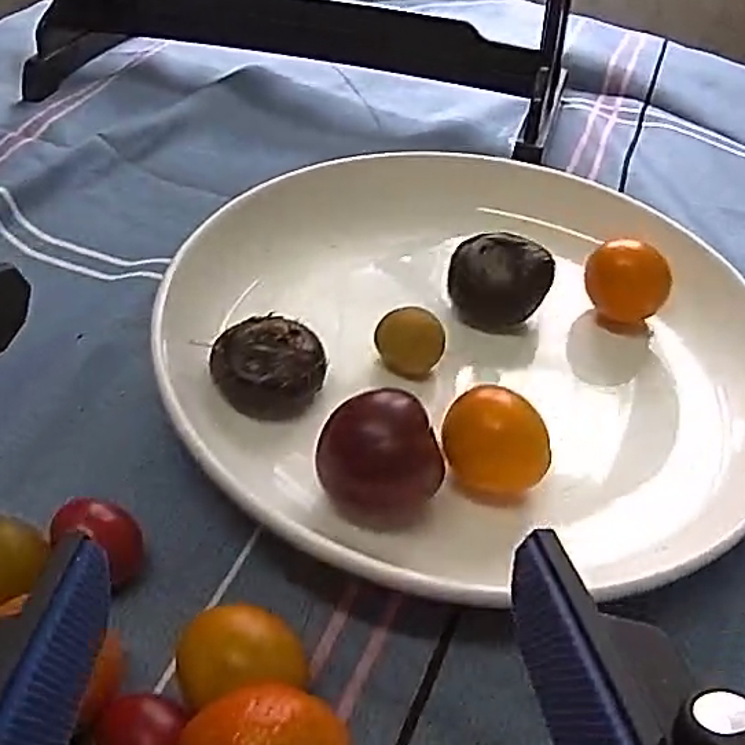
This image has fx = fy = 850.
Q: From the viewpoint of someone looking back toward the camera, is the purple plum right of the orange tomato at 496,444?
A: yes
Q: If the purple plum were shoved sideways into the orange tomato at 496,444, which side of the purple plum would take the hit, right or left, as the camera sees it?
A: right
